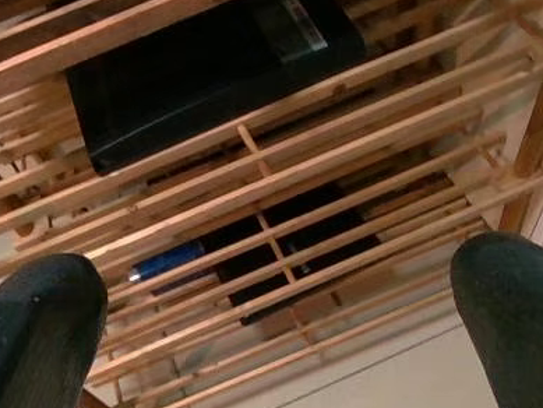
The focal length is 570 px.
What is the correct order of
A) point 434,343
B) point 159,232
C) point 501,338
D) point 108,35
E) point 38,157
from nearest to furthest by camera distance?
point 501,338 → point 108,35 → point 159,232 → point 38,157 → point 434,343

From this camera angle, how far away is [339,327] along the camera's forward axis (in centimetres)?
84.2

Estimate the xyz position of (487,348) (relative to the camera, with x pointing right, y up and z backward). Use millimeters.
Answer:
(34, -23, -92)

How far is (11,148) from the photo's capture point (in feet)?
1.785

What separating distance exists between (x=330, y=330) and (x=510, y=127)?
0.386 m

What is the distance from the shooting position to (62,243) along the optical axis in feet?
1.550

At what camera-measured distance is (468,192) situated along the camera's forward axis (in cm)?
71.3

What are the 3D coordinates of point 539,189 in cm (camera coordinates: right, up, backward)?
(30.1, 1.6, -65.6)

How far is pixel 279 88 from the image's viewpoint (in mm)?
479

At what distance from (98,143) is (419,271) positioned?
54.3 cm

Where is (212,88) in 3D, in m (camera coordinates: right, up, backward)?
(-0.049, 0.095, -0.469)

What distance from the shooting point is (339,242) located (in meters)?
0.630

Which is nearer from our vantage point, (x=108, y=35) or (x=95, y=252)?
(x=108, y=35)

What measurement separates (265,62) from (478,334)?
1.329 ft

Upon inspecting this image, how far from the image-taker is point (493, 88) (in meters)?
0.491

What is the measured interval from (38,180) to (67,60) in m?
0.269

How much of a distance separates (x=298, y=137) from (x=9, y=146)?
0.296m

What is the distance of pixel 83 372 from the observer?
3.49 inches

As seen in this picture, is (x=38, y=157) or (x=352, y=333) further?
(x=352, y=333)

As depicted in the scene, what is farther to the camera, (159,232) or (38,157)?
(38,157)

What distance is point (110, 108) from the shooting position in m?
0.485

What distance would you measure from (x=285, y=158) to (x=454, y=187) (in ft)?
1.113

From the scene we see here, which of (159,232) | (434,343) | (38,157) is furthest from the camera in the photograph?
(434,343)
